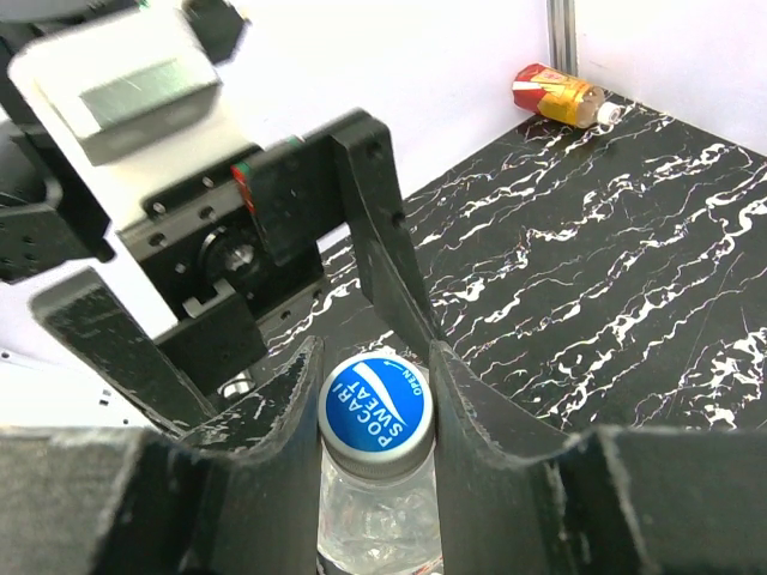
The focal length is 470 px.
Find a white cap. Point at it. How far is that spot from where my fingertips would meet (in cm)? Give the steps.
Where the fingertips would meet: pixel (382, 353), depth ≈ 14.9 cm
White cap: pixel (376, 404), depth ≈ 11.5 cm
Forward = object depth − fingertip depth = 11.5 − 14.9 = -3.4 cm
Right of the fingertips ≈ -0.1 cm
Down from the fingertips ≈ 0.8 cm
Distance = √(forward² + right² + down²) = √((-3.4)² + (-0.1)² + 0.8²) = 3.5 cm
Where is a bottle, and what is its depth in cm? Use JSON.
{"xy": [566, 98], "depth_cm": 72.2}
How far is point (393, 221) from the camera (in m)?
0.21
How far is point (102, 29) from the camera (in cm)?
12.0
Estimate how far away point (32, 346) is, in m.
0.70
